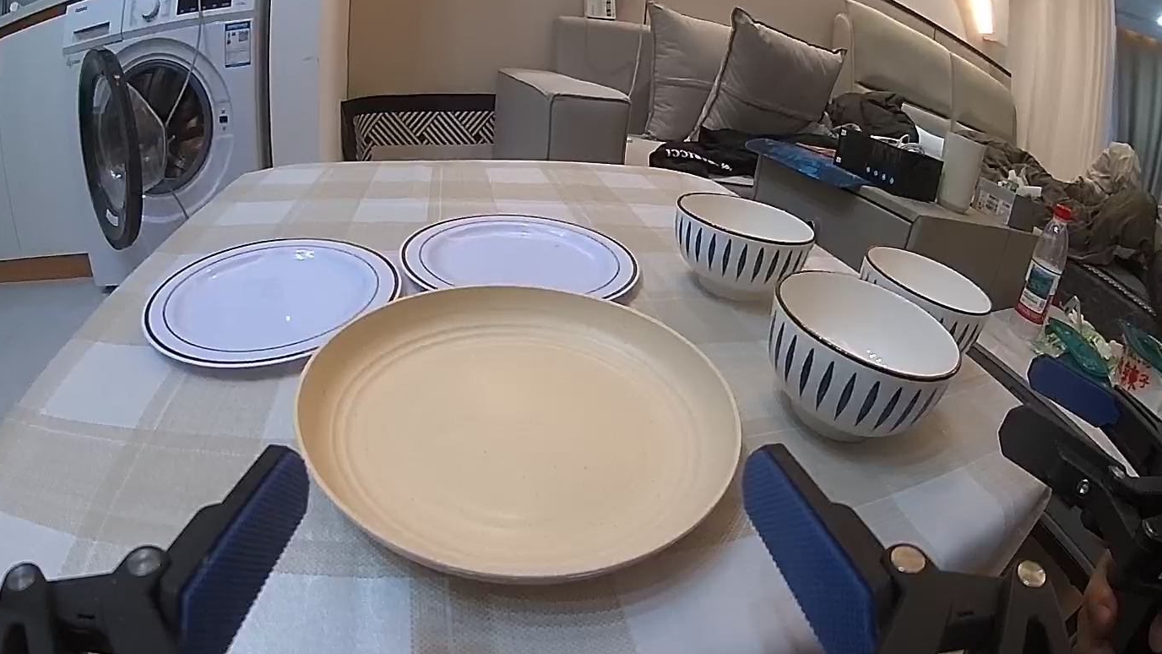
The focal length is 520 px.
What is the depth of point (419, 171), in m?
0.666
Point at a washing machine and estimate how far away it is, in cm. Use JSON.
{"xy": [166, 50], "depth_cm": 92.7}
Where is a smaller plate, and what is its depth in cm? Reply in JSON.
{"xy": [537, 252], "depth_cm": 43.2}
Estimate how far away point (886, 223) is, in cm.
64.4
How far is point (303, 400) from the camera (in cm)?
20.8
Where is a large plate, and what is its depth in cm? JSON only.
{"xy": [251, 305], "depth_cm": 31.8}
